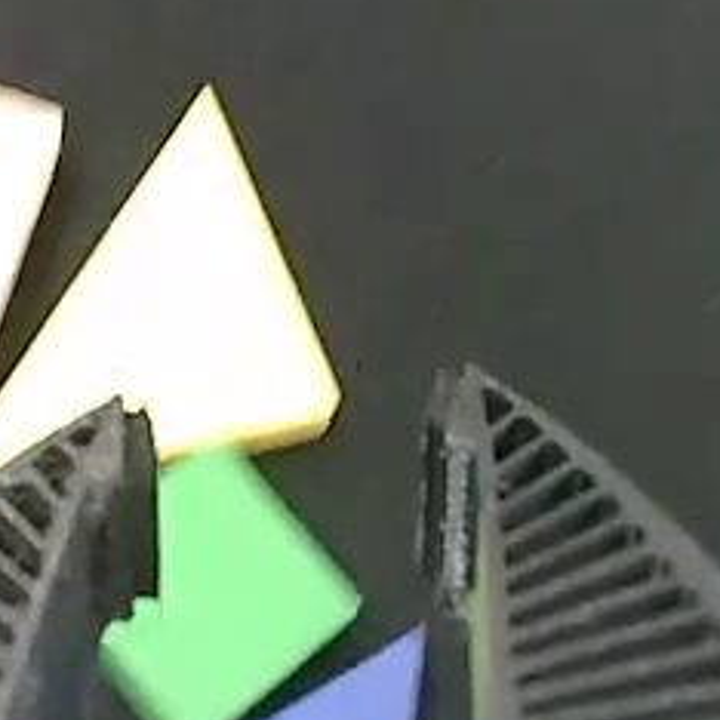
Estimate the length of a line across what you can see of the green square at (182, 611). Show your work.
True size ≈ 3.9 cm
Edges: (108, 676), (294, 515)
Size in the image = sqrt((294 - 108)^2 + (676 - 515)^2) = 246 px
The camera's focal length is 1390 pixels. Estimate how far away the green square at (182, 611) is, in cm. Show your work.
Depth = focal length * true size / size in the image = 1390 * 3.9 / 246 = 22.0 cm
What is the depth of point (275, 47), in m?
0.288
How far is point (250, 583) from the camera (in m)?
0.220
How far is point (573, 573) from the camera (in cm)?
9.8
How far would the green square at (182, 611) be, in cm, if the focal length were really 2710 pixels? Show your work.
Depth = focal length * true size / size in the image = 2710 * 3.9 / 246 = 43.0 cm
